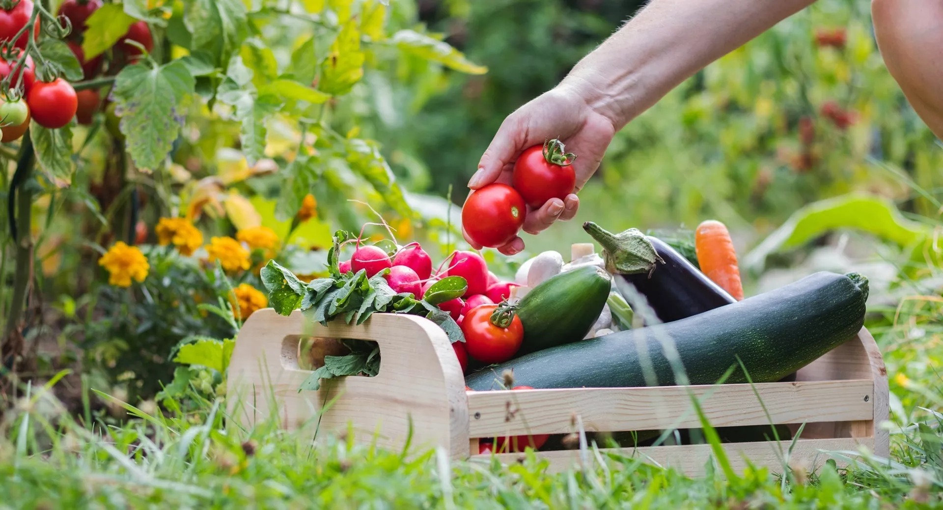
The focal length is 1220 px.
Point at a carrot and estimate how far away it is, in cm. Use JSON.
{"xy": [718, 256], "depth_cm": 127.3}
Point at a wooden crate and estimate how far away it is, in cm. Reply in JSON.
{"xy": [473, 417], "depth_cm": 96.4}
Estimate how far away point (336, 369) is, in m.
1.04
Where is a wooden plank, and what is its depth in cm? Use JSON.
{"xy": [666, 407], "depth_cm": 102.9}
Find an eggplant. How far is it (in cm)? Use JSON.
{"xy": [656, 274], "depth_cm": 116.1}
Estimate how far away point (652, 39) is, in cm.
121.5
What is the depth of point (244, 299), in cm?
135.4
